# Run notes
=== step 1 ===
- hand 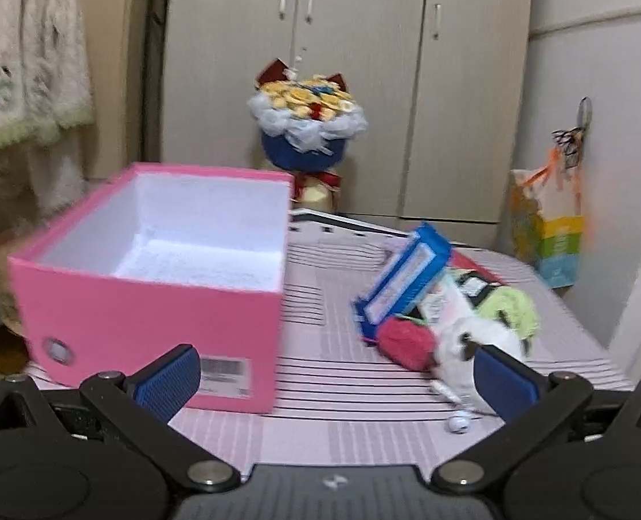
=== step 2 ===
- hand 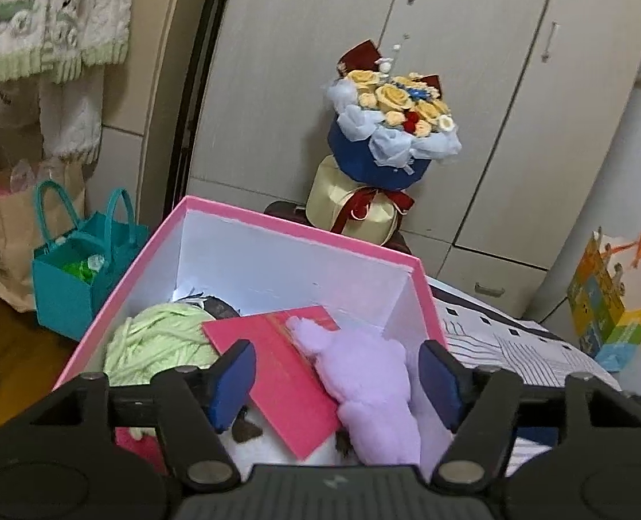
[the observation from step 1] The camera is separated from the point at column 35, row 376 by 28.9 cm.
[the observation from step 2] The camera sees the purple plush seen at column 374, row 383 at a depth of 25.7 cm.
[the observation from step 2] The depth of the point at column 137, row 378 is 20.0 cm.
